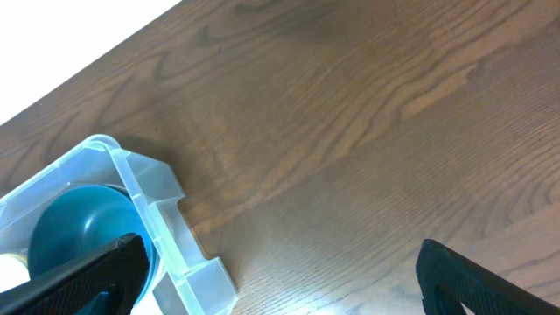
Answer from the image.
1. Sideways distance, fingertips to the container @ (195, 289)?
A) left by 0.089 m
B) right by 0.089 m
A
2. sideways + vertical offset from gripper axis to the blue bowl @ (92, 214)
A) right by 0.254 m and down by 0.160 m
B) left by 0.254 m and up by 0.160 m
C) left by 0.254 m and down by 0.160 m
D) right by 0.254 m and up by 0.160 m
C
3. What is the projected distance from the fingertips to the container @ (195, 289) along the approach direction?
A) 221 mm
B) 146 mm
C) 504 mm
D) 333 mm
B
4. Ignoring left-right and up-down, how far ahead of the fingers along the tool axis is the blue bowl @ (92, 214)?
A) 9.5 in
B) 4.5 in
A
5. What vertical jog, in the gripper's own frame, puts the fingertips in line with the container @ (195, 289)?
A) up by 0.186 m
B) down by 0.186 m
B
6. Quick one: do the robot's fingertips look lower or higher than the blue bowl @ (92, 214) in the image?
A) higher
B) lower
B
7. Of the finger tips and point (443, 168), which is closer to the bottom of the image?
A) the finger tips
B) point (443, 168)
A
